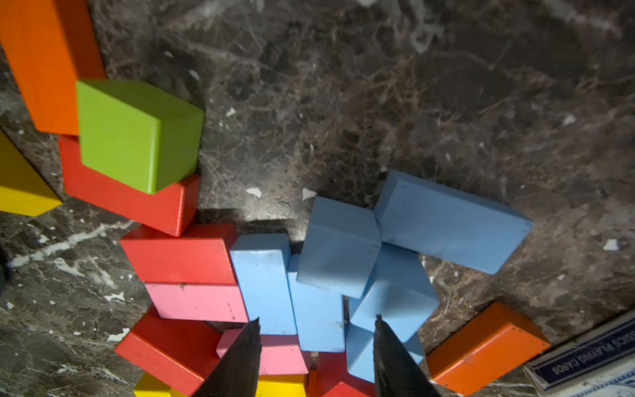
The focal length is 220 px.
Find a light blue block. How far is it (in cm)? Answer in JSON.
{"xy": [342, 243], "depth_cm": 8.9}
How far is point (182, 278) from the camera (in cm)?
12.8
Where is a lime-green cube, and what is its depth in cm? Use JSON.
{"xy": [140, 127], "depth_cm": 7.9}
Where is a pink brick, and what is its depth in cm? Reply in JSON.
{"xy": [182, 301], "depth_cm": 13.6}
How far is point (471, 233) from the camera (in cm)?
9.7
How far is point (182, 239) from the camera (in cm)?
11.6
